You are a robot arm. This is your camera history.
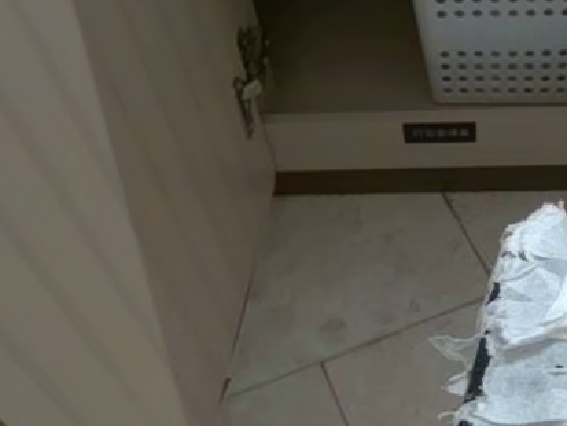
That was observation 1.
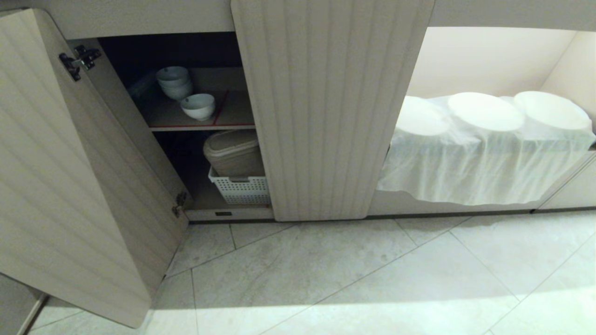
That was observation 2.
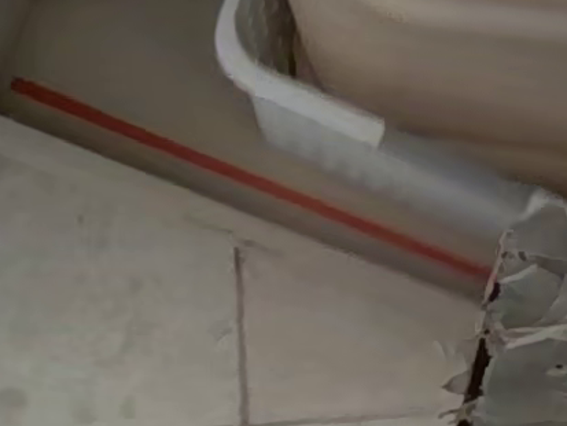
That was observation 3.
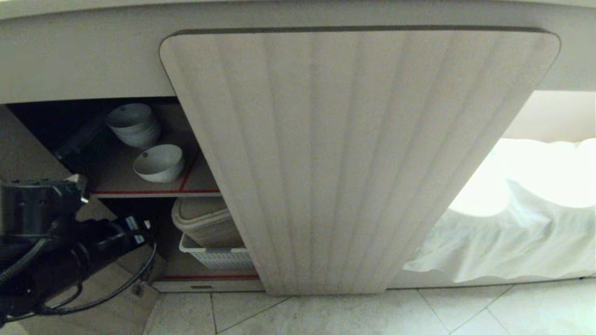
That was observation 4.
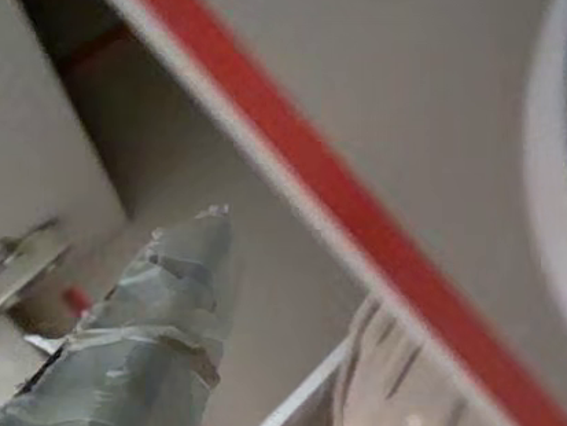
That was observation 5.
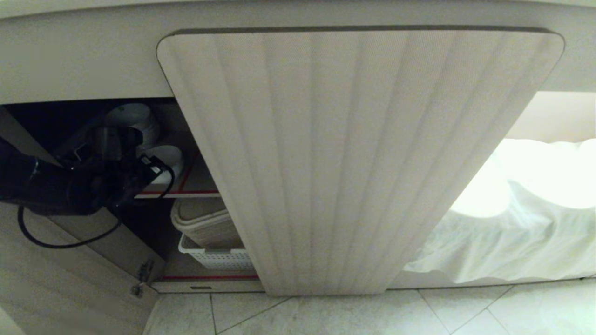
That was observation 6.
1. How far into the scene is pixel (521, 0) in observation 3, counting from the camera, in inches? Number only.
13
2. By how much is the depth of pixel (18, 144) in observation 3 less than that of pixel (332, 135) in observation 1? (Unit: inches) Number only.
12
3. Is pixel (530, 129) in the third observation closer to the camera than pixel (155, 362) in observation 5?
no
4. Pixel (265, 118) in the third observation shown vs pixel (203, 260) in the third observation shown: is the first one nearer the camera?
yes
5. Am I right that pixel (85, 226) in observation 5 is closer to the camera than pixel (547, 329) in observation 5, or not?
no
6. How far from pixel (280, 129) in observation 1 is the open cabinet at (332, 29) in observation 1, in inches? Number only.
7
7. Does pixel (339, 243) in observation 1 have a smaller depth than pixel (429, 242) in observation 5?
no
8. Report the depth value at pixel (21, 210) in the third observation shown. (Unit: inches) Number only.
28
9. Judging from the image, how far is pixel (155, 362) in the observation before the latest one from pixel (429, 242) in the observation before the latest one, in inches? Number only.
3
